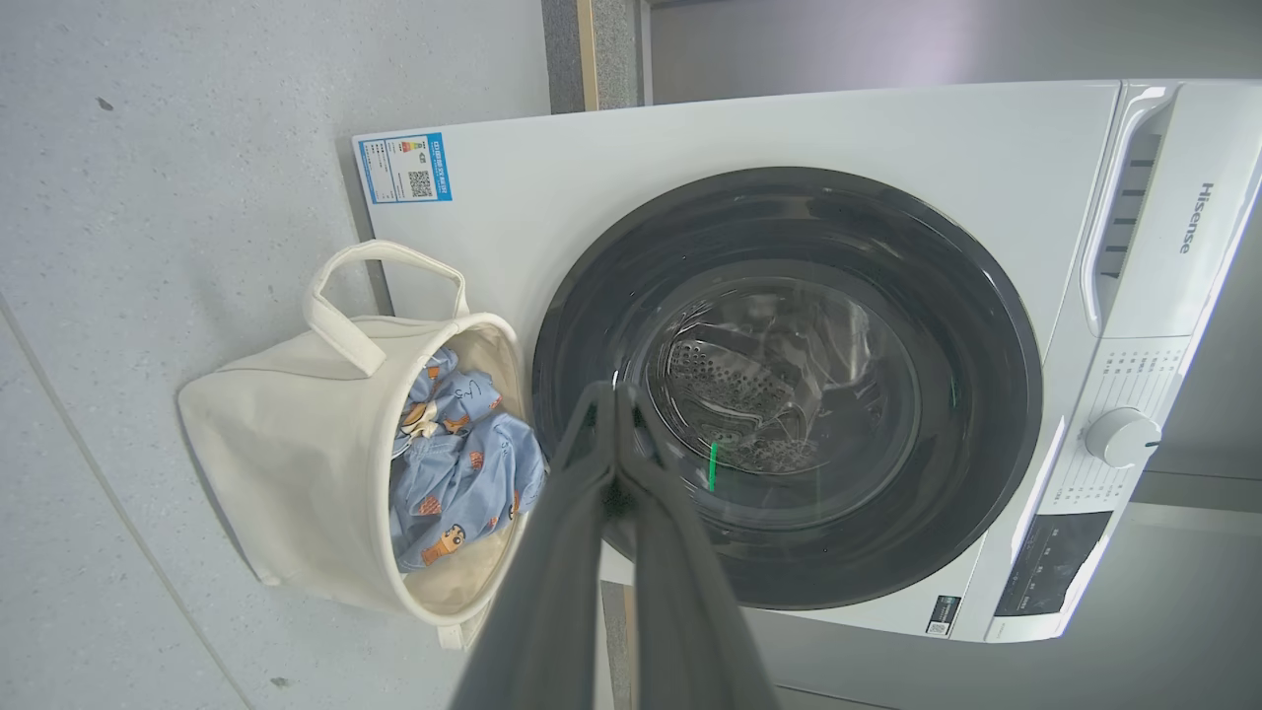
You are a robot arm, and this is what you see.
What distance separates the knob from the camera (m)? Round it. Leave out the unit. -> 0.43
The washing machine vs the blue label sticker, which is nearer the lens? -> washing machine
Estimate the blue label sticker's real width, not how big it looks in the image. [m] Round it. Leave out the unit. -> 0.06
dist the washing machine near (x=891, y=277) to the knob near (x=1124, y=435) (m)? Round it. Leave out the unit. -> 0.27
